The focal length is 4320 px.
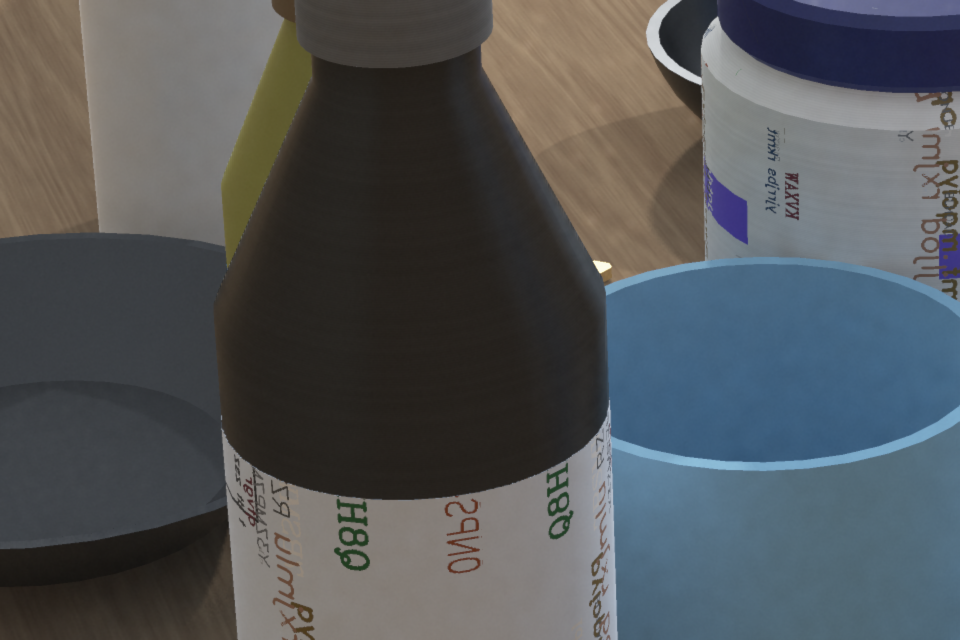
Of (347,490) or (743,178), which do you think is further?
(743,178)

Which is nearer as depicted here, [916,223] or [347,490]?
[347,490]

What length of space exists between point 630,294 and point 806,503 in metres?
0.08

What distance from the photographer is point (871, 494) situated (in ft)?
2.39

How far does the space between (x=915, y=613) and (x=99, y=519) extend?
0.694ft

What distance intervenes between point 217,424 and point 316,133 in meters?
0.28

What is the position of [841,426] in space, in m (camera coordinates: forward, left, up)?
(0.804, -0.067, -0.020)

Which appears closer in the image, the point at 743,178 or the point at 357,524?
the point at 357,524

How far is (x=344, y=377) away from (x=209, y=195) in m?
0.33

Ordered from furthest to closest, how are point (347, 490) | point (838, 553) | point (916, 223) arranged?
point (916, 223) > point (838, 553) > point (347, 490)

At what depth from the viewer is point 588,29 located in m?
1.12

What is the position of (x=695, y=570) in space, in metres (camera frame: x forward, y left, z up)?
(0.733, -0.037, -0.043)

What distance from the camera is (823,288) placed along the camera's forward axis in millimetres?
793

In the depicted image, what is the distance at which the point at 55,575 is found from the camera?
2.842 feet

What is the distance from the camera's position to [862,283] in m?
0.79

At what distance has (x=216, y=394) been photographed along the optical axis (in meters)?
0.93

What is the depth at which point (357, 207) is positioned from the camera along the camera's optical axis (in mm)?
651

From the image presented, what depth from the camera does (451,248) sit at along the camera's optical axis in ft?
2.13

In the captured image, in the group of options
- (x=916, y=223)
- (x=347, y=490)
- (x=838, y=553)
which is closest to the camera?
(x=347, y=490)

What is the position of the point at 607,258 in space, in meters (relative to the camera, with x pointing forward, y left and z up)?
(1.000, -0.029, 0.014)

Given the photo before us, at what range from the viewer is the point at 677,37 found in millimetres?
1063

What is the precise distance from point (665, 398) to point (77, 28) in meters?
0.38

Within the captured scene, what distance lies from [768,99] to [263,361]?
0.536ft
